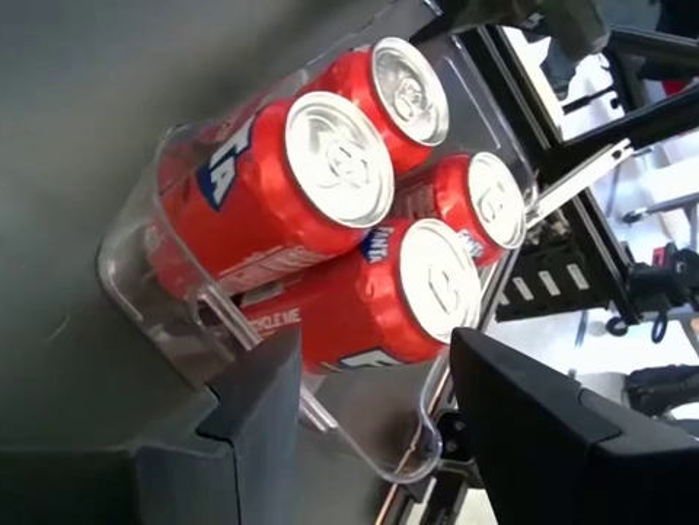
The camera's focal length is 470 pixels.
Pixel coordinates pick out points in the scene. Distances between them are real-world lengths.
The distance separating the spot at pixel (249, 476) and the spot at pixel (414, 273) is roughly five inches.
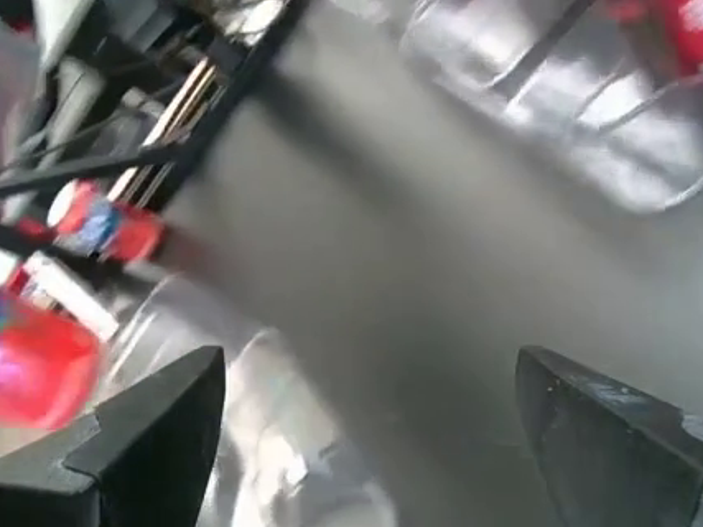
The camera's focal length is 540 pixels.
The distance separating the spot at pixel (563, 97) and the spot at pixel (506, 371) is roughly seven inches.
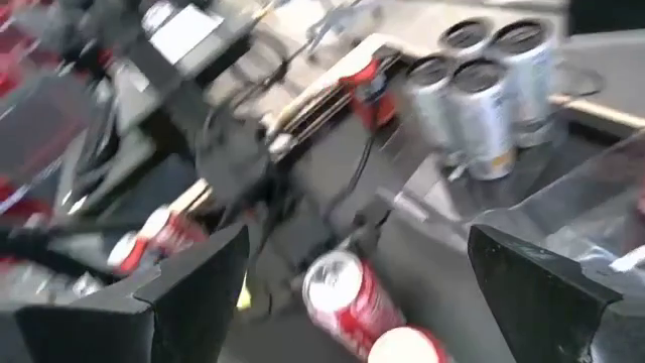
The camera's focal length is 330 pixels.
The distance separating the spot at pixel (420, 326) and the spot at pixel (620, 17) is roughly seventy-two inches.
